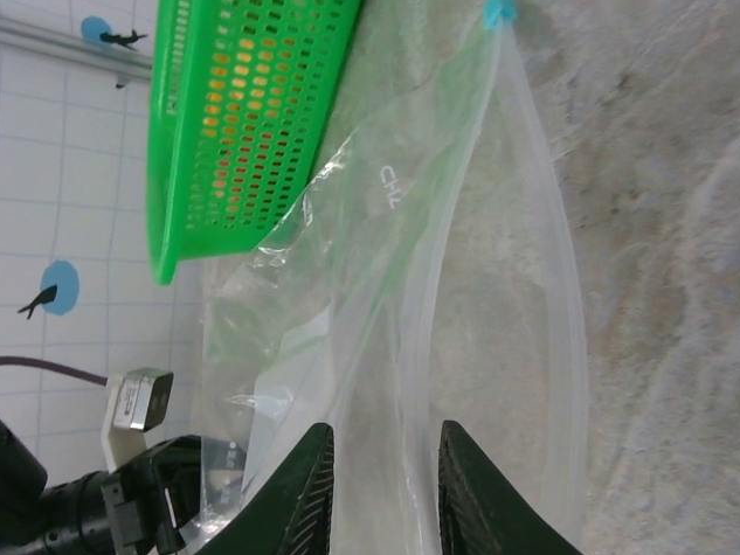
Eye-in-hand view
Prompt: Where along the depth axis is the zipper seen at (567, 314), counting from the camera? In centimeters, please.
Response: 15 cm.

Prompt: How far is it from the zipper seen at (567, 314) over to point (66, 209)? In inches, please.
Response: 31 in.

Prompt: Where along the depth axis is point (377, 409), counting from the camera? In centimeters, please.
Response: 24 cm.

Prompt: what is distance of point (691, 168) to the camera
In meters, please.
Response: 0.12 m.

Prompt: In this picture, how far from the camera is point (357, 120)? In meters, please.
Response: 0.29 m.

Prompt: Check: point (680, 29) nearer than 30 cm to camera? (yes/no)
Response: Yes.

